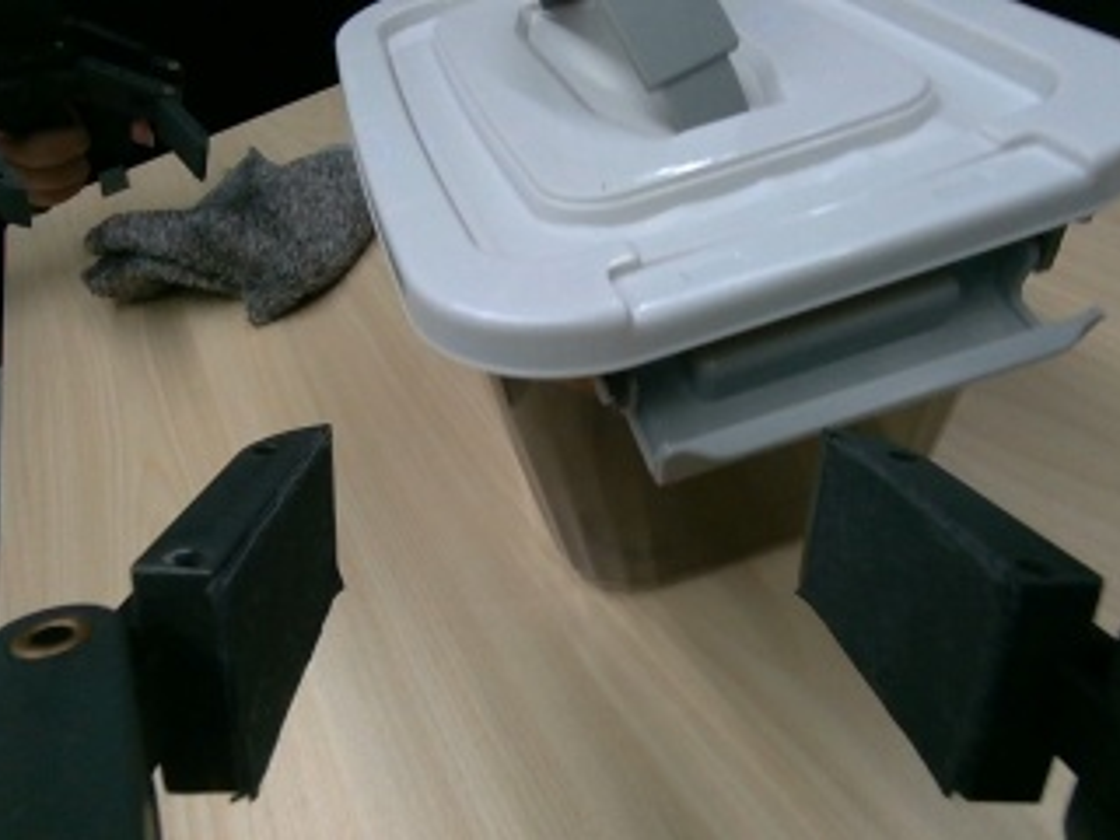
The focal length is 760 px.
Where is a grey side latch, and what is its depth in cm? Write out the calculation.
Position in the image: (838, 358)
Edge pixels: (636, 431), (1024, 302)
Apparent span = √((1024 - 636)² + (431 - 302)²) = 409 px
Real span ≈ 8.7 cm
Depth = focal length · real span / apparent span = 760 · 8.7 / 409 = 16.2 cm
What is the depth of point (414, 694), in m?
0.24
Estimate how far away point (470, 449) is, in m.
0.31
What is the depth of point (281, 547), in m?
0.08
